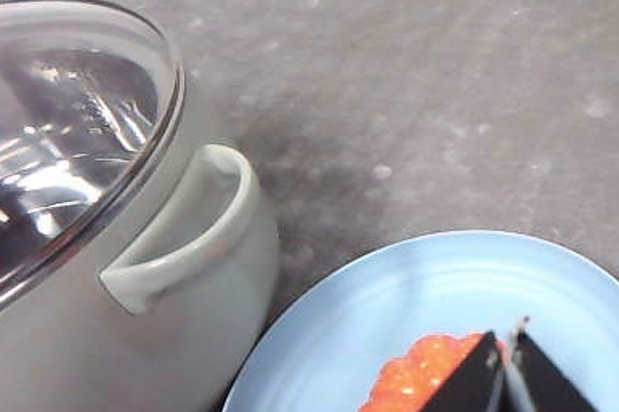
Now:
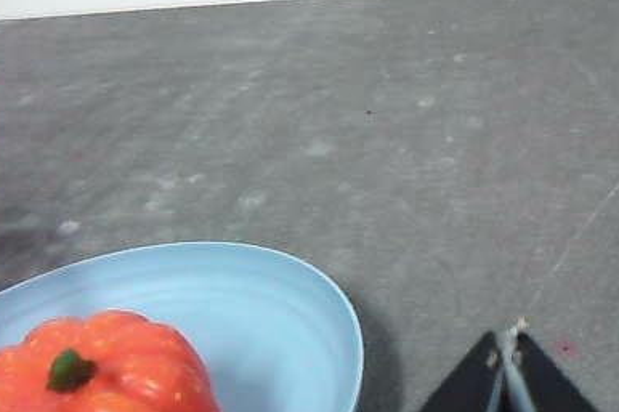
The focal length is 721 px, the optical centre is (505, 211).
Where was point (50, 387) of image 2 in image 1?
out of view
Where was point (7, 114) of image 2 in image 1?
[301, 19]
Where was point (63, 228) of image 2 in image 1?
[377, 171]
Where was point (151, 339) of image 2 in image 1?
hidden
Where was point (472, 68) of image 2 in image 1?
out of view
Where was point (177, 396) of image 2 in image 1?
out of view
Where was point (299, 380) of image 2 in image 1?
[606, 391]
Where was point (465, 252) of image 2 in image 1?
out of view
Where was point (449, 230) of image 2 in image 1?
out of view
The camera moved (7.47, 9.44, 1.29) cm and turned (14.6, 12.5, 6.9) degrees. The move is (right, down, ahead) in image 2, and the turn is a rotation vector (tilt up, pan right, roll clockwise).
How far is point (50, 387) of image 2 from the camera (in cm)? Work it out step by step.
In image 1: out of view, so can't triangulate
Depth by eye: about 21.9 cm
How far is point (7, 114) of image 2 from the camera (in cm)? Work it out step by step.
In image 1: (301, 19)
Lens distortion: small
Without the rotation = (301, 19) rotated by (-14.6, -12.5, -6.9) degrees = (114, 236)
Disparity in y = 236 - 114 = 122 px
Pixels from centre = 236 - 211 = 25 px
Depth = (focal length * move down - pixels from centre * move ahead) / disparity = (721 * 9.44 - 25 * 1.29) / 122 = (6806.24 - 32.25) / 122 = 6773.99 / 122 = 55.5 cm
